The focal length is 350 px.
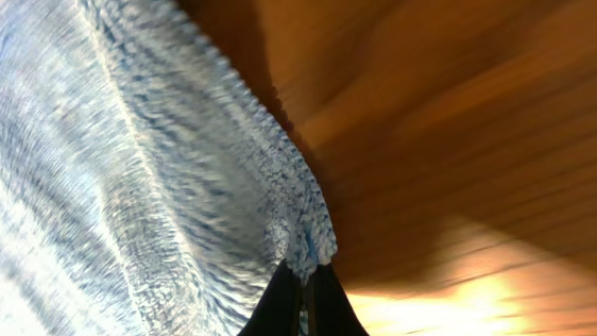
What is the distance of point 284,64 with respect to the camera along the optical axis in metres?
0.08

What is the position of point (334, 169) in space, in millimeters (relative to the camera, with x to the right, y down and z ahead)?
(9, 0, 85)

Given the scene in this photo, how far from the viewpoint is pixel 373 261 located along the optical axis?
8.9cm

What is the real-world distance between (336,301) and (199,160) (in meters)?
0.05

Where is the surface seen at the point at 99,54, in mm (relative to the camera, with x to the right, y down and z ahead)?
(-57, -32, 97)

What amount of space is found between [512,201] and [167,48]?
0.290ft

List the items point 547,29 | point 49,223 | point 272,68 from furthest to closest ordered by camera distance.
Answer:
point 49,223 > point 272,68 > point 547,29

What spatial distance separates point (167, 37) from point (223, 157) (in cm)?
3.4

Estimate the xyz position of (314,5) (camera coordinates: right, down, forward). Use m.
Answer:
(0.004, -0.035, 0.073)

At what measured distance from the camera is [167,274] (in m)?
0.12

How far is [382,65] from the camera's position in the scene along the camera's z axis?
0.07m

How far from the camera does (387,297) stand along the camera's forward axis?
0.300 ft

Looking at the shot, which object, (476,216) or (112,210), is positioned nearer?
(476,216)

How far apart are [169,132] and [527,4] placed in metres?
0.09

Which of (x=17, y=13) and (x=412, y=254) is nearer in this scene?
(x=412, y=254)

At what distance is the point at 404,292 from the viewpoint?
0.09 meters

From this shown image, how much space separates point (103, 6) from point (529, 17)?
9.9 cm

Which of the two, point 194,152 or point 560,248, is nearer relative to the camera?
point 560,248

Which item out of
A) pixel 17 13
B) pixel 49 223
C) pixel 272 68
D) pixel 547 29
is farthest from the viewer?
pixel 49 223

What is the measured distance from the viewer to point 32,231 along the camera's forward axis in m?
0.14

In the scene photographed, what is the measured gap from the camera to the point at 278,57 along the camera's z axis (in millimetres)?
80

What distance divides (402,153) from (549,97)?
0.03 m

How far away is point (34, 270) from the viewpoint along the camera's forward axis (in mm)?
155
